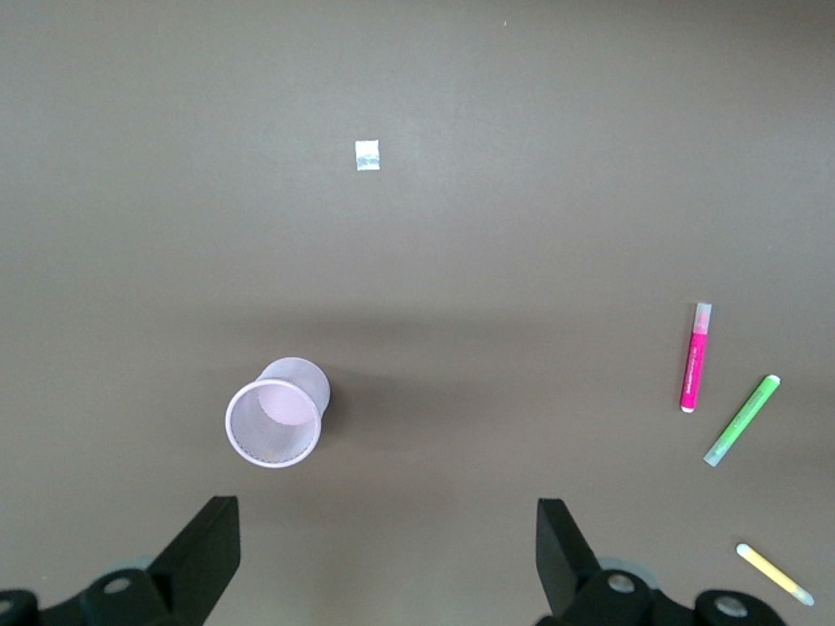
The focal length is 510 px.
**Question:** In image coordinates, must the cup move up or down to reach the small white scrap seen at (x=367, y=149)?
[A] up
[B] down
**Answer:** [A]

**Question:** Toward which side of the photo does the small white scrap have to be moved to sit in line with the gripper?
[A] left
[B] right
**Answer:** [B]

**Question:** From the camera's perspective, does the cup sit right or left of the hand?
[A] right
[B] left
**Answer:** [B]

